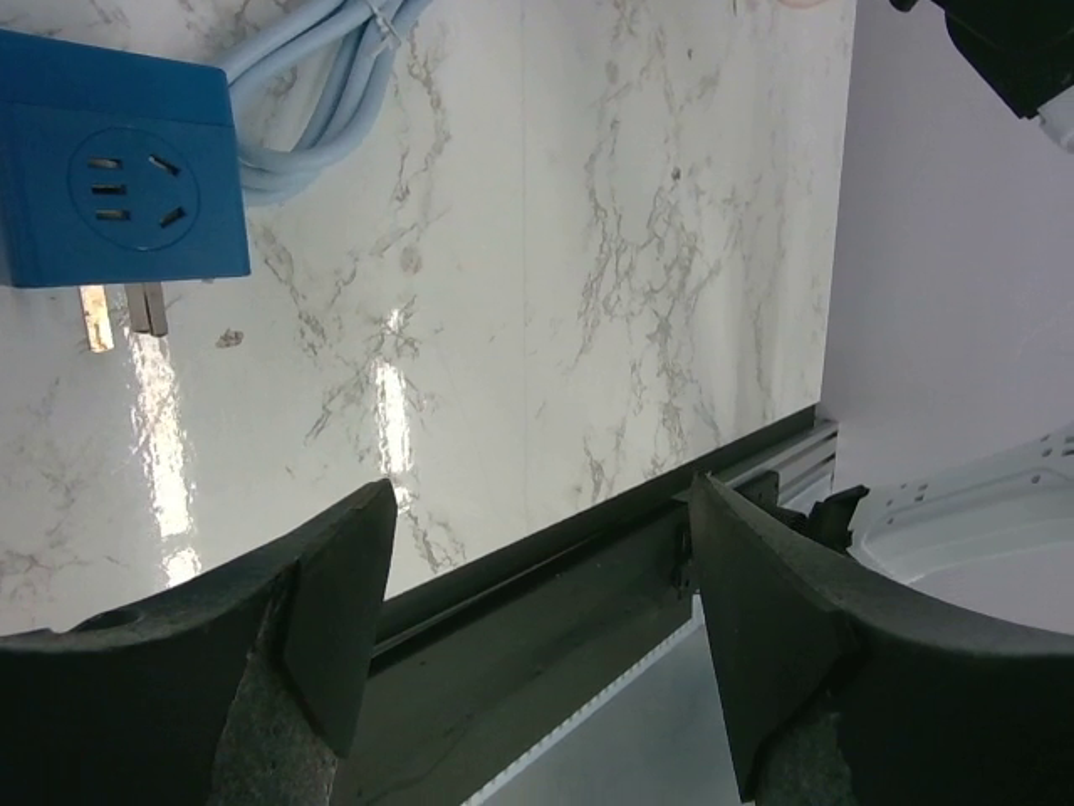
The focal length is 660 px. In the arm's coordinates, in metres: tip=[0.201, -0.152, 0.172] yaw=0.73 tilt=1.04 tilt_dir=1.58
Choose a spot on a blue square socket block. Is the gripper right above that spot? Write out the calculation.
Blue square socket block: pixel (121, 192)
Where the gripper would land: (230, 407)
Error right in the picture: about -0.048 m
Error up in the picture: about 0.070 m
Picture right, in the arm's axes = (cos(yaw), sin(yaw)) = (cos(0.73), sin(0.73)) = (0.745, 0.667)
Picture up, in the arm's axes = (-sin(yaw), cos(yaw)) = (-0.667, 0.745)
Move = error right * picture right + error up * picture up = -0.048 * (0.745, 0.667) + 0.070 * (-0.667, 0.745) = (-0.082, 0.020) m
New position = tip + move = (0.201, -0.152) + (-0.082, 0.020) = (0.119, -0.132) m
Distance to move = sqrt((-0.082)^2 + 0.020^2) = 0.084 m
Lined up (within 0.02 m)? 0.084 >= 0.02, so no
